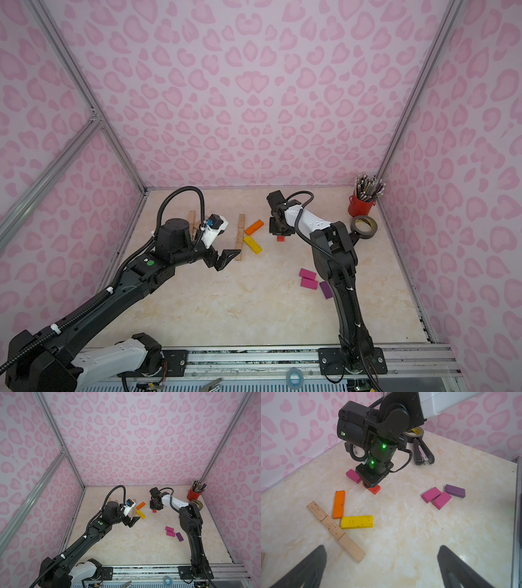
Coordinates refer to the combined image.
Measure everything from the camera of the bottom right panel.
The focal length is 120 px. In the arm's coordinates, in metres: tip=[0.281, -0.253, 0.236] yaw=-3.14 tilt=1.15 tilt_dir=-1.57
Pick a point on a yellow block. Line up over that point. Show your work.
Yellow block: pixel (357, 522)
Spot straight below the gripper: (382, 573)
Offset right in the image ≈ -0.071 m
Offset up in the image ≈ 0.111 m
Image right, in the arm's axes = (cos(yaw), sin(yaw)) = (cos(-3.14), sin(-3.14)) = (-1.000, -0.002)
Image up, in the arm's axes = (-sin(yaw), cos(yaw)) = (0.002, -1.000)
Move = offset right × image right + offset up × image up = -0.071 × (-1.000, -0.002) + 0.111 × (0.002, -1.000) = (0.071, -0.111) m
Goal = tip + move = (0.281, -0.253) + (0.071, -0.111) = (0.352, -0.364) m
Length of the move = √(0.071² + (-0.111)²) = 0.132 m
Lined up already (within 0.02 m)? 0.132 ≥ 0.02, so no
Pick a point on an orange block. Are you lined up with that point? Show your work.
Orange block: pixel (338, 504)
Spot straight below the gripper: (382, 573)
Offset right in the image ≈ -0.136 m
Offset up in the image ≈ 0.164 m
Image right, in the arm's axes = (cos(yaw), sin(yaw)) = (cos(-3.14), sin(-3.14)) = (-1.000, -0.002)
Image up, in the arm's axes = (-sin(yaw), cos(yaw)) = (0.002, -1.000)
Move = offset right × image right + offset up × image up = -0.136 × (-1.000, -0.002) + 0.164 × (0.002, -1.000) = (0.136, -0.164) m
Goal = tip + move = (0.281, -0.253) + (0.136, -0.164) = (0.417, -0.417) m
Length of the move = √(0.136² + (-0.164)²) = 0.213 m
Lined up (within 0.02 m)? 0.213 ≥ 0.02, so no
